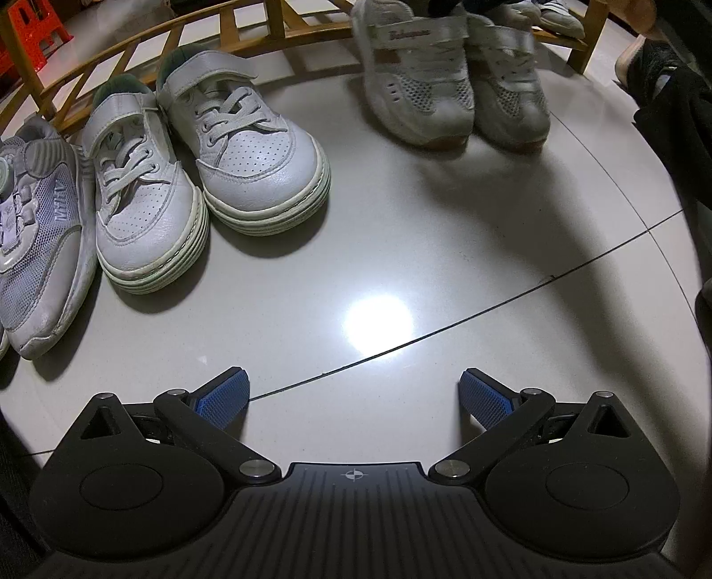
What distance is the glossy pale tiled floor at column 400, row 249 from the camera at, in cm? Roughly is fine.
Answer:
20 centimeters
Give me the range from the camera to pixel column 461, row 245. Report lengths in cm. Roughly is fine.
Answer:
20 centimeters
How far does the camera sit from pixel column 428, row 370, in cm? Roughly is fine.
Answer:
17 centimeters
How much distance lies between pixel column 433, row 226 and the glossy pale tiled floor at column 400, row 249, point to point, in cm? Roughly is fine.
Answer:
3 centimeters
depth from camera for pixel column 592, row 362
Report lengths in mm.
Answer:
166 millimeters
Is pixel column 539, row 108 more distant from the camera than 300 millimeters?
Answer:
no
